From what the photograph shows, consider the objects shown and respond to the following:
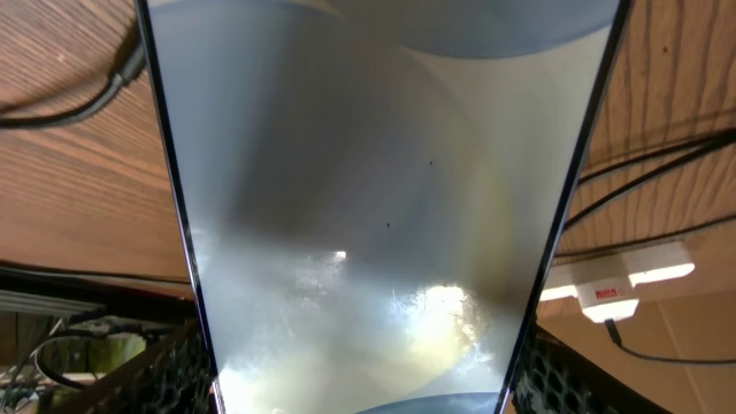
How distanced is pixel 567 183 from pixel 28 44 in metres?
0.161

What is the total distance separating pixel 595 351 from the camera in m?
0.687

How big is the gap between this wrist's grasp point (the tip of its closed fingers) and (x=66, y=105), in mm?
144

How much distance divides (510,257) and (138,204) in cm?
21.3

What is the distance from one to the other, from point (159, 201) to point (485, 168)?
20.3 centimetres

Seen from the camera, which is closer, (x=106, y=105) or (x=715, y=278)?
(x=106, y=105)

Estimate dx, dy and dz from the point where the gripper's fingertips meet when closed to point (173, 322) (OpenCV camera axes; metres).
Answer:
(-0.202, 0.085, 0.288)

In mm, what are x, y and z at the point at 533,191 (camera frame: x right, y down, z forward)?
(31, -3, 70)

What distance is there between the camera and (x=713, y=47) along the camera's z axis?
5.63 inches

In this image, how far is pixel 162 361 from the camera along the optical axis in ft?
0.231

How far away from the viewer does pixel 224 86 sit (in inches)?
2.51

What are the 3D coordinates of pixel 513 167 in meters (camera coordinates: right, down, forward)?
(0.026, -0.007, 0.068)

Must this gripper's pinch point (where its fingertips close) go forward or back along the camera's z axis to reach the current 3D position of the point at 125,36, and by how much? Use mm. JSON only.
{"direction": "forward", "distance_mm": 23}

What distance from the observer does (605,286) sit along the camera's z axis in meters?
0.362

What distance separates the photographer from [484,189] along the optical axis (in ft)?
0.230

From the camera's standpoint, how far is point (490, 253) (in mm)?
76

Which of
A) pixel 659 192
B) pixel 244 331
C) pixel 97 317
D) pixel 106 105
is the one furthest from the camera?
pixel 97 317

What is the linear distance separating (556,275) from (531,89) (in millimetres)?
389

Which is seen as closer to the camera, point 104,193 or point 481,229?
point 481,229

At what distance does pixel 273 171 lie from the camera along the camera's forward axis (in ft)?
0.229

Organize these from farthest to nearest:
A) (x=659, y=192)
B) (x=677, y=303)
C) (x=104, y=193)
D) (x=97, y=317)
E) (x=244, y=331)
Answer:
(x=677, y=303)
(x=97, y=317)
(x=659, y=192)
(x=104, y=193)
(x=244, y=331)

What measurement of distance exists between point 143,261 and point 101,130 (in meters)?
0.170

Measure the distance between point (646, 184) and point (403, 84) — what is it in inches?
9.96

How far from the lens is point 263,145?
6.8cm

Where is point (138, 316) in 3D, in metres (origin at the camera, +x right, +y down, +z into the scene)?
(-0.222, 0.105, 0.357)

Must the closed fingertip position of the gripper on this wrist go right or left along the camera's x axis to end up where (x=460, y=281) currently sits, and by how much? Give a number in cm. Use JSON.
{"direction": "right", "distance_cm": 2.0}

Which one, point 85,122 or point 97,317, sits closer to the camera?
point 85,122
